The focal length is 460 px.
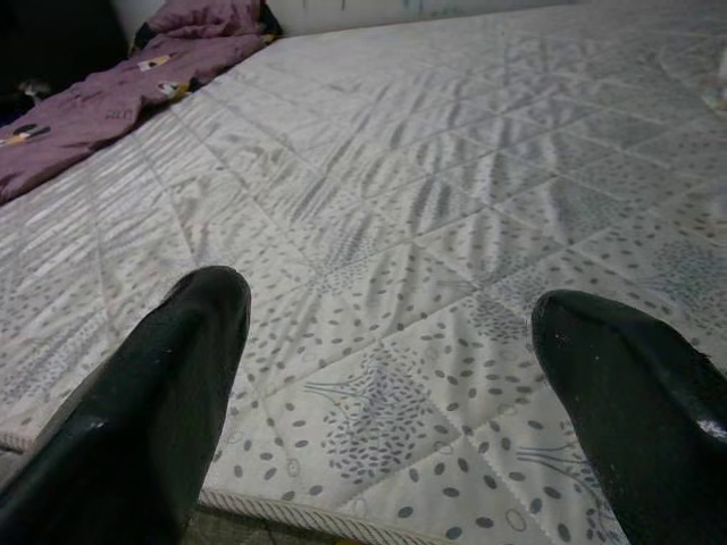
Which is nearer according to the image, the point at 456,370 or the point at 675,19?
the point at 456,370

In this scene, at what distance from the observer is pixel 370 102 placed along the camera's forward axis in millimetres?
790

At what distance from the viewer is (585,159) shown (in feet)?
1.718

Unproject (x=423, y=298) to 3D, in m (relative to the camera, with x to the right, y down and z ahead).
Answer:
(0.048, 0.021, 0.382)

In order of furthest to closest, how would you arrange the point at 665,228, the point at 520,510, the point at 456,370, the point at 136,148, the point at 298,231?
the point at 136,148
the point at 298,231
the point at 665,228
the point at 456,370
the point at 520,510

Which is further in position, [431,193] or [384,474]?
[431,193]

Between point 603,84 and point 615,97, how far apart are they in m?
0.055

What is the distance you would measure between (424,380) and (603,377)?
0.807 ft

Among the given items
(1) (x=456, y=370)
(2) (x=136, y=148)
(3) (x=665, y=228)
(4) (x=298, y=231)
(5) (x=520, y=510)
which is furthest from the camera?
(2) (x=136, y=148)

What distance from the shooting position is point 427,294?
38.5 centimetres

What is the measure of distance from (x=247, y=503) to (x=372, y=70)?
878 mm

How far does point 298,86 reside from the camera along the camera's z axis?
3.112 ft

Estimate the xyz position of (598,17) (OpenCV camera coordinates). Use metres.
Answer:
(0.513, -0.562, 1.006)

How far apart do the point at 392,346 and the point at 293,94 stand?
0.714 meters

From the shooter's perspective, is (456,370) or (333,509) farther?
(456,370)

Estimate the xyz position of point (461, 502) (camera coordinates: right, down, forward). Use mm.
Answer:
(53, 125, 249)

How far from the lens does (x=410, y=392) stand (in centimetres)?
31.0

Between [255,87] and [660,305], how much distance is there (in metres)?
0.911

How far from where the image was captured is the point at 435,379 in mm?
315

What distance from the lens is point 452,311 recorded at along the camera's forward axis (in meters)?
0.365

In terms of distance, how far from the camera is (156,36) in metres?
1.437

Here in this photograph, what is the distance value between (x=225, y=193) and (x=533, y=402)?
469mm

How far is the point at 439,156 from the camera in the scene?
1.934ft
